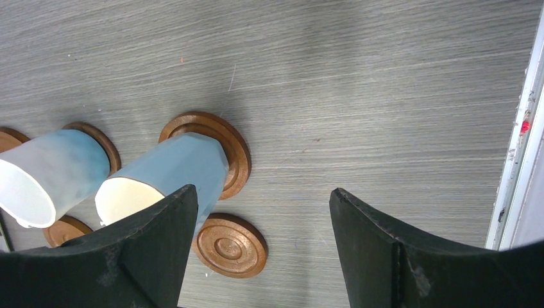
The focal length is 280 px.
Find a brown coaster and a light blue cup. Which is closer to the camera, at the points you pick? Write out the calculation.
Brown coaster: at (229, 244), depth ≈ 37.6 cm
Light blue cup: at (55, 168), depth ≈ 28.6 cm
Depths: 28.6 < 37.6
Closer to the camera: light blue cup
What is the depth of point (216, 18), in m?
0.245
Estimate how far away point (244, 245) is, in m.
0.365
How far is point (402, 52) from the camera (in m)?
0.222
